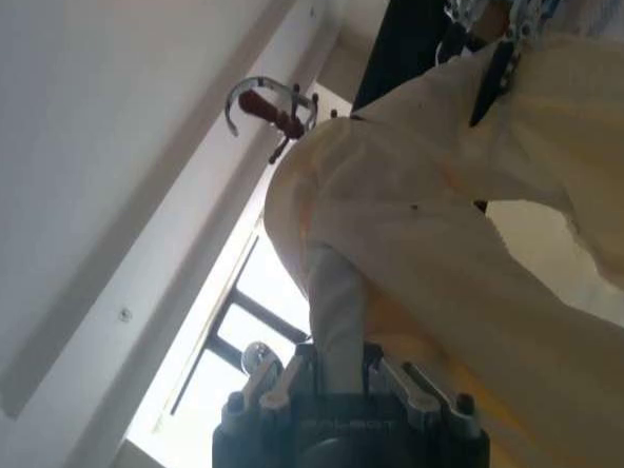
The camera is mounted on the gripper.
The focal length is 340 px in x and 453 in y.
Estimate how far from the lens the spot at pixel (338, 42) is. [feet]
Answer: 17.9 ft
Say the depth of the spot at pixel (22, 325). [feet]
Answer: 6.6 ft
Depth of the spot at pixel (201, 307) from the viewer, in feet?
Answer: 12.1 ft
